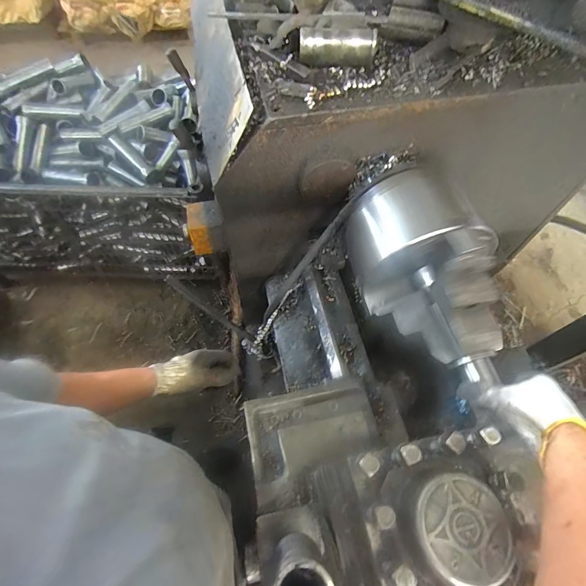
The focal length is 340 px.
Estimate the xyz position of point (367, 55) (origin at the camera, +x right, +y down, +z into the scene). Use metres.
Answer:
(0.106, -0.339, 0.492)

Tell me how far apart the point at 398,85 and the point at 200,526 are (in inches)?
23.40

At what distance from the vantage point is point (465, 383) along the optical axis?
1.420ft

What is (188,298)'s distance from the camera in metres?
1.55

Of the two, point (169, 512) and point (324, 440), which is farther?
point (324, 440)

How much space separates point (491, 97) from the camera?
1.674ft

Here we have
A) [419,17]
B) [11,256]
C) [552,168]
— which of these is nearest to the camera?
[419,17]

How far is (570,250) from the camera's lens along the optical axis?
1755mm

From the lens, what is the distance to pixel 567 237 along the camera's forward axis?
178.7 centimetres

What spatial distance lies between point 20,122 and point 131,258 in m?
0.55

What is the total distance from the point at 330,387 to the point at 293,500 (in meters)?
0.17

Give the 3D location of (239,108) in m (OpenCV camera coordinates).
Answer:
(-0.074, -0.256, 0.479)

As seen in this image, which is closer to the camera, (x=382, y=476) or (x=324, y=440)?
(x=382, y=476)

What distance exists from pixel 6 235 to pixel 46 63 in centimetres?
61.9

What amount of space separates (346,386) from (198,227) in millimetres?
387

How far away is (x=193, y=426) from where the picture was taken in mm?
1341

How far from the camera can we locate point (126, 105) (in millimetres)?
1146

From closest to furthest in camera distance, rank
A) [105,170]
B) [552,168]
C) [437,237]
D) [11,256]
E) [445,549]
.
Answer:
[445,549] → [437,237] → [552,168] → [105,170] → [11,256]

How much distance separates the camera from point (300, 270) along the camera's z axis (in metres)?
0.66

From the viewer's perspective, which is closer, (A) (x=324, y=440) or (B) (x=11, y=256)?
(A) (x=324, y=440)

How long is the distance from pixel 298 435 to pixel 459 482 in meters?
0.27

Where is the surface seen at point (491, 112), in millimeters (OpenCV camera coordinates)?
(313, -284, 542)

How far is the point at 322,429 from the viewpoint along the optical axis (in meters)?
0.54
